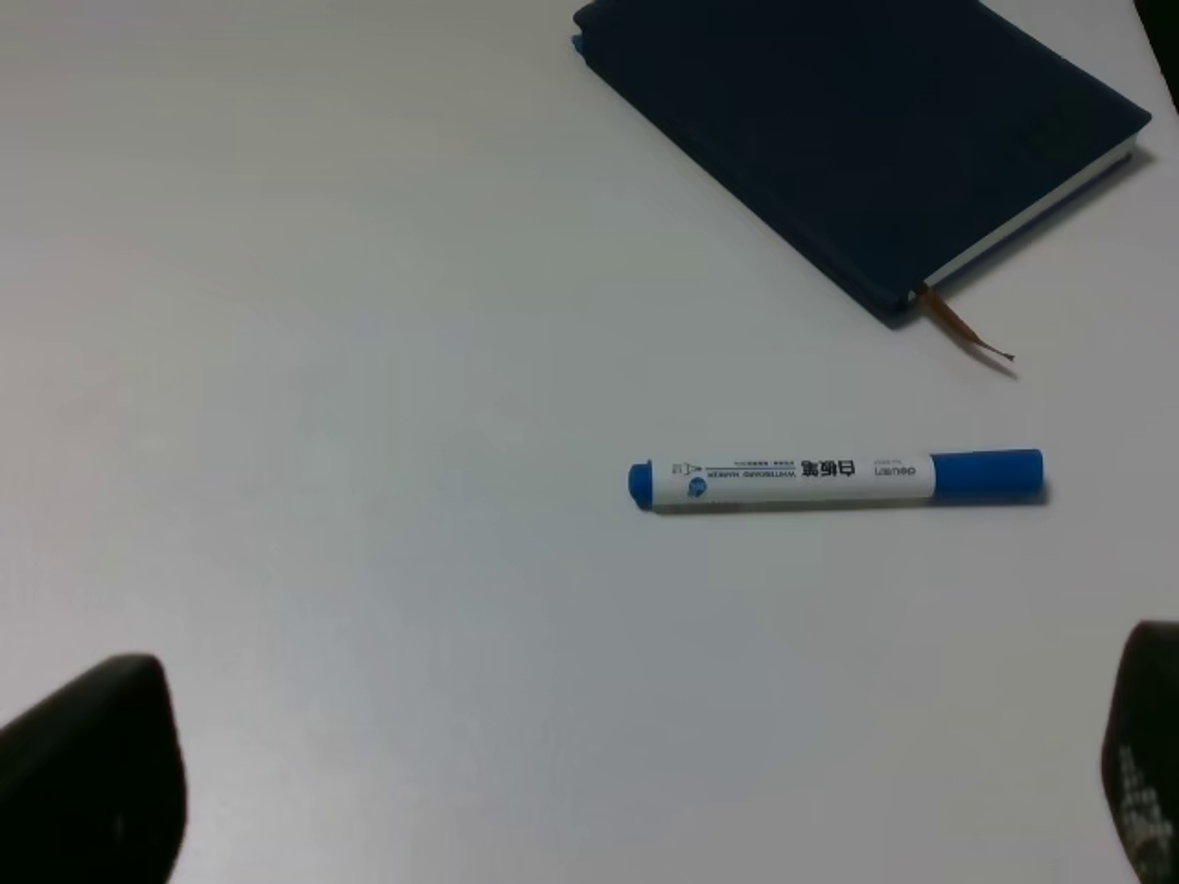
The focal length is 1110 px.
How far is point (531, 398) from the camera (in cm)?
41.7
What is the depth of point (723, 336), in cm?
43.3
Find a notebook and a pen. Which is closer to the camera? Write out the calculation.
Notebook: pixel (898, 137), depth ≈ 47.1 cm
Pen: pixel (964, 477), depth ≈ 38.5 cm
Compare the depths: 38.5 < 47.1
Answer: pen
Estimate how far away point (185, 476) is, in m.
0.40
